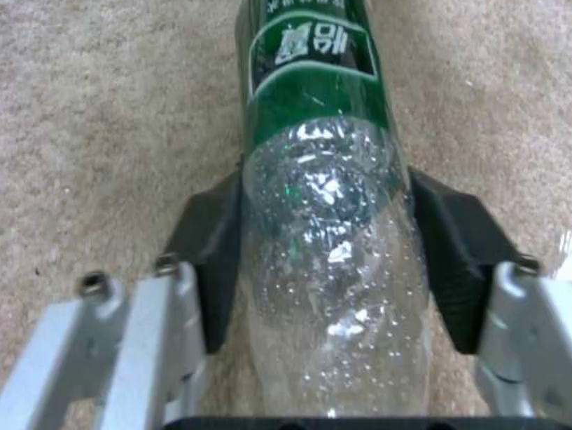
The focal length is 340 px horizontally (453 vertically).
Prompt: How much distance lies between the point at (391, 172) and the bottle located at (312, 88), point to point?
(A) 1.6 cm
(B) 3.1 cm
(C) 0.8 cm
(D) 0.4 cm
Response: (B)

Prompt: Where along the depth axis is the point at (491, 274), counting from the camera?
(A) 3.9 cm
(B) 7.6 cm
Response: (B)

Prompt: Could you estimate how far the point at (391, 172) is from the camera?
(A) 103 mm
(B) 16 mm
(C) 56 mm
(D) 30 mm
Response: (A)

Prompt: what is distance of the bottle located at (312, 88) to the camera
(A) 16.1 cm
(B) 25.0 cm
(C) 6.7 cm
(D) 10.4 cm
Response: (D)

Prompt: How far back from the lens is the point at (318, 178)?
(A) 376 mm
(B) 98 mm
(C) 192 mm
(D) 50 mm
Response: (B)

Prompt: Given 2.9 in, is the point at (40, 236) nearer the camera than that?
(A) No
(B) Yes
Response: (A)

